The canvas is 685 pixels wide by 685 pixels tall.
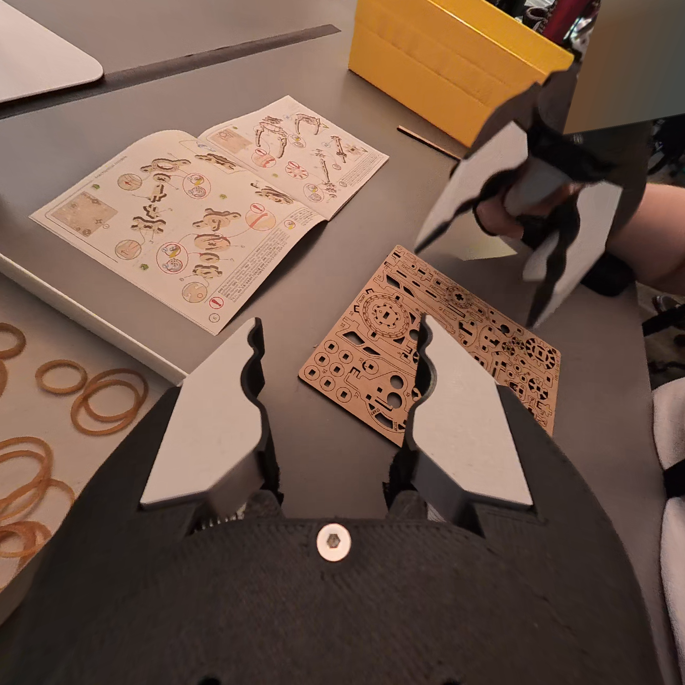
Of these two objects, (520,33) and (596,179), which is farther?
(520,33)

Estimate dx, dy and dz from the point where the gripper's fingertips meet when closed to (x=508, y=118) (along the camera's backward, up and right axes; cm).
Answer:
(-3.5, 13.2, 10.9)

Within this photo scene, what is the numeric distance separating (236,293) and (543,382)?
0.252 m

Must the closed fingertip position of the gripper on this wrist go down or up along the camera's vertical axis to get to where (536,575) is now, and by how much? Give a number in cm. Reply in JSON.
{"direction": "down", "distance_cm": 5.4}

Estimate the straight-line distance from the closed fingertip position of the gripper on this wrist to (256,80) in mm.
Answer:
366

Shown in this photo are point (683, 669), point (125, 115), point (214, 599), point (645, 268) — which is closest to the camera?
point (214, 599)

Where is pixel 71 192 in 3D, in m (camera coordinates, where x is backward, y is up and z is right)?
(-0.192, 0.100, -0.181)

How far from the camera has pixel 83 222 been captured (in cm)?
18.6

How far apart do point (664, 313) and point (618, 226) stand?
725mm

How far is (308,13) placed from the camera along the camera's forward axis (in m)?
0.495

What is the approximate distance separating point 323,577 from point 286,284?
0.631 feet

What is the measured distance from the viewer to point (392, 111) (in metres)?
0.407

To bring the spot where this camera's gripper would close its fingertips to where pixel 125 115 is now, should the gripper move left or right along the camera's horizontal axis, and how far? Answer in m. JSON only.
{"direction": "left", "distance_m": 0.188}

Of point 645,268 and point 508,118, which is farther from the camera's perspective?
point 645,268

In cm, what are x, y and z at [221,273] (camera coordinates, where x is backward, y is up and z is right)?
(-19.5, 4.7, -8.2)

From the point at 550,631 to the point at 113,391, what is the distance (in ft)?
0.607

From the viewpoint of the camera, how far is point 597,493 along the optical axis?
0.206 metres

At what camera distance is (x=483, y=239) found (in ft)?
1.052

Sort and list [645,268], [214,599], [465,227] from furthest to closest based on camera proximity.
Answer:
1. [645,268]
2. [465,227]
3. [214,599]

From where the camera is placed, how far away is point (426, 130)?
41.0 cm

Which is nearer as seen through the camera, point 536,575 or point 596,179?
point 536,575

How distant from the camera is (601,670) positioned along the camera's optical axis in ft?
0.130

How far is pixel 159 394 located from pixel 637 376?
40.9 centimetres

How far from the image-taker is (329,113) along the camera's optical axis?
0.353 metres

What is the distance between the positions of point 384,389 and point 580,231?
6.27 inches

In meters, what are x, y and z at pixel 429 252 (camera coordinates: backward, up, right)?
(-0.281, 0.088, 0.085)

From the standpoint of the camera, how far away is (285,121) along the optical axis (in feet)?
1.038
